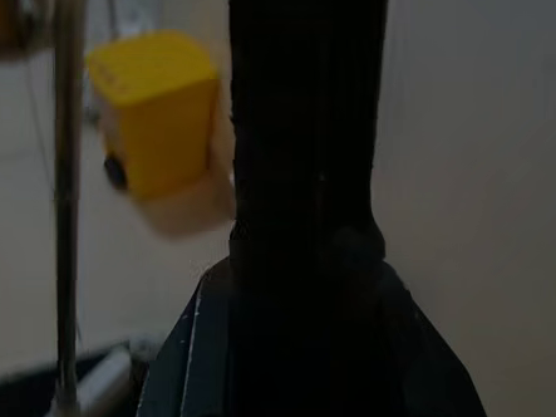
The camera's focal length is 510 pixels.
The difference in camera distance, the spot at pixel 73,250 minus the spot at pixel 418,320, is three hundred twenty millimetres.
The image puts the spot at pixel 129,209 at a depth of nine hundred eighty-seven millimetres.
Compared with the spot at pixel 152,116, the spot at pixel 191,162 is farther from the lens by one hundred thirty-three millimetres.
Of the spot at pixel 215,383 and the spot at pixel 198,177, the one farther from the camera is the spot at pixel 198,177.
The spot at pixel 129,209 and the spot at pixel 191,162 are one hundred fifty-one millimetres apart.
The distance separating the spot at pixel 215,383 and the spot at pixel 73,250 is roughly three hundred sixty-five millimetres.
